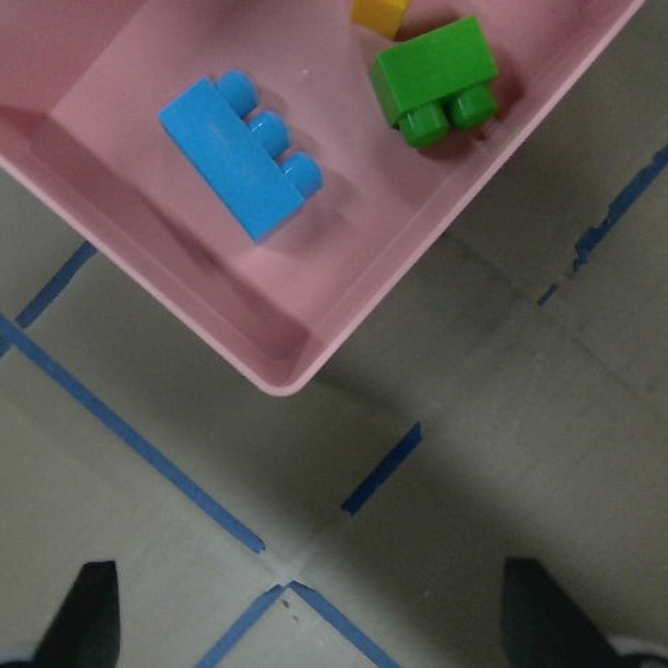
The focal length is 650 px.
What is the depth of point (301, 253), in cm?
40.9
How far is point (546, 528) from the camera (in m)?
0.413
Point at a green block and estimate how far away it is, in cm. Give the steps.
Position in the image: (432, 80)
Endpoints: (382, 106), (495, 62)
Apparent size = sqrt((495 - 382)**2 + (106 - 62)**2) = 121 px
True size ~ 6.8 cm
Depth = focal length * true size / apparent size = 650 * 6.8 / 121 = 36.5 cm
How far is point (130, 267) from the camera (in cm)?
30.7
